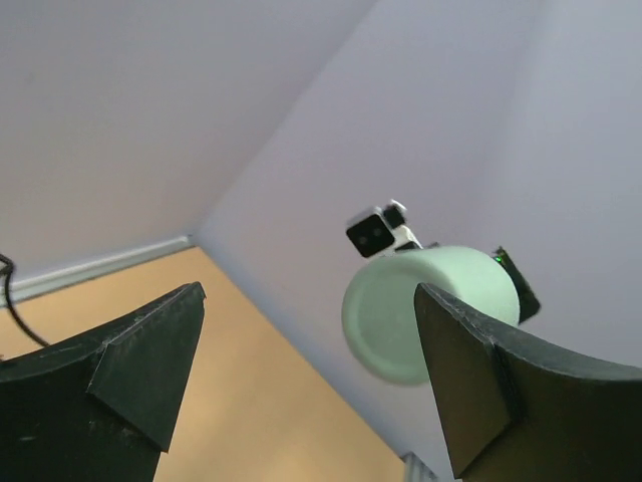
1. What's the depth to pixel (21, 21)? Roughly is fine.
About 33 centimetres.
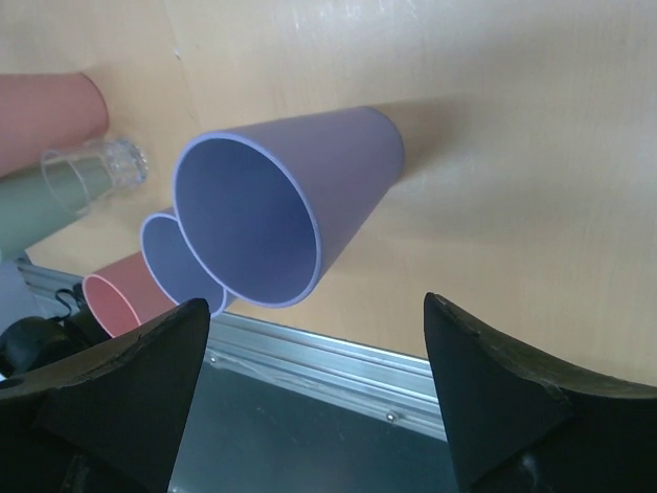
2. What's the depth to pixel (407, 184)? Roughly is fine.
About 28 centimetres.
